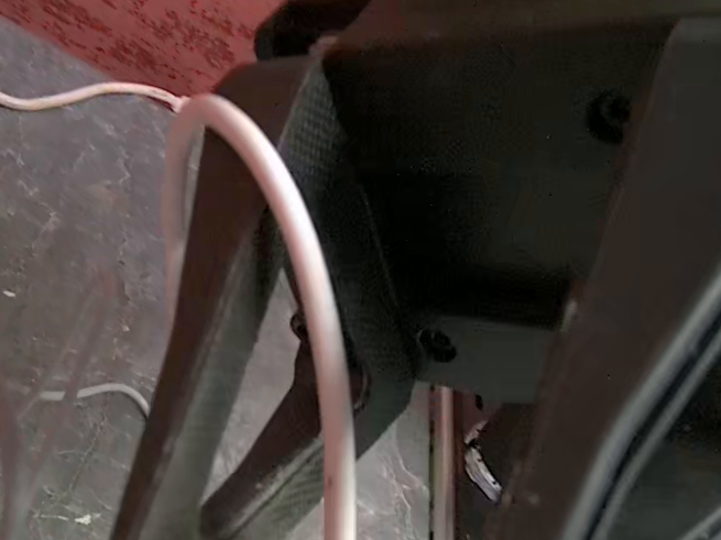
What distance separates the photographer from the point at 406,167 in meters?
0.128

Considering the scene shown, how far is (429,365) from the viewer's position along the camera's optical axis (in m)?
0.151

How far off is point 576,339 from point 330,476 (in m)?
0.043

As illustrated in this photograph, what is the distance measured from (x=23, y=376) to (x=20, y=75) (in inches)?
10.98

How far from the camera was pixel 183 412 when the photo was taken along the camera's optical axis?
98 mm

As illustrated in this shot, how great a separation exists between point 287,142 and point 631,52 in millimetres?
48

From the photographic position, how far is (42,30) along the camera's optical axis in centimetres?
69.8

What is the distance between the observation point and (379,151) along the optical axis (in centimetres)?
12.9

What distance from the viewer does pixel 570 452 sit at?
0.075 metres

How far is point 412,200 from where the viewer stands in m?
0.132

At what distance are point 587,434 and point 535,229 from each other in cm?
5.4

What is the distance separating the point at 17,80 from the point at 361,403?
51.1cm

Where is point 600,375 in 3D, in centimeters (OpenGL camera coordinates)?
(2.5, -1.1, -7.8)

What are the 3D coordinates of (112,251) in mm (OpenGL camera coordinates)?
(-158, 9, -470)

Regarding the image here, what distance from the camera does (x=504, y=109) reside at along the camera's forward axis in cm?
11.5

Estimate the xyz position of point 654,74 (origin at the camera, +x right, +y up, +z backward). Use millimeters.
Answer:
(34, 20, -94)

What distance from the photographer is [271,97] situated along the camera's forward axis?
0.121 m
